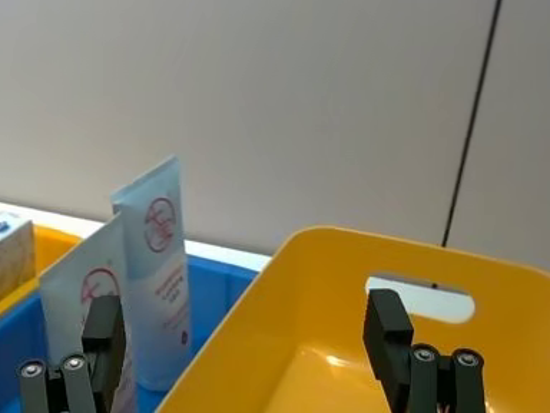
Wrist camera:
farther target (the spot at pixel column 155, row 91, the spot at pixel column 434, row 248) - the spot at pixel column 155, row 91
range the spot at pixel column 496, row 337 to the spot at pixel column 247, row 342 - 6.7 inches
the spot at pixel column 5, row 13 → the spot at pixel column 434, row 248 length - 19.2 inches
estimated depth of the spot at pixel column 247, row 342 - 13.8 inches
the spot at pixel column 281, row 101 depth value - 20.8 inches
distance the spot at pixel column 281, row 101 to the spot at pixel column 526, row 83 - 7.9 inches
